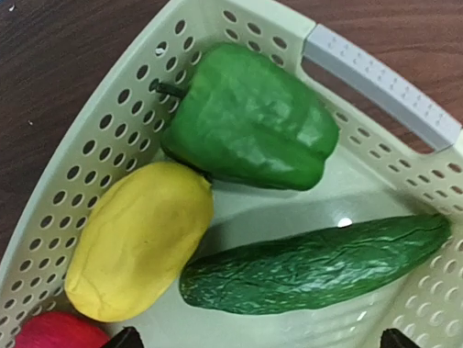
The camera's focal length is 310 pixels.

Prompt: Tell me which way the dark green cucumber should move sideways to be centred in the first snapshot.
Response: left

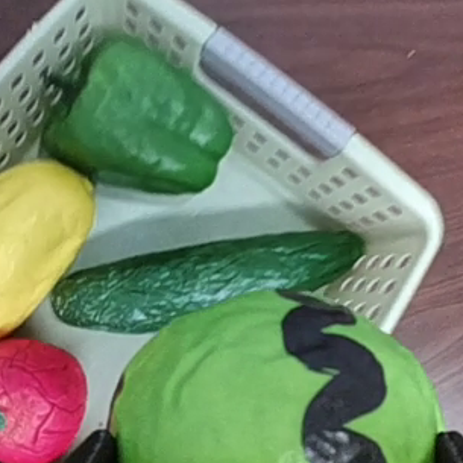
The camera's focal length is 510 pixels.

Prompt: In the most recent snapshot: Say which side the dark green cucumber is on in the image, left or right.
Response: left

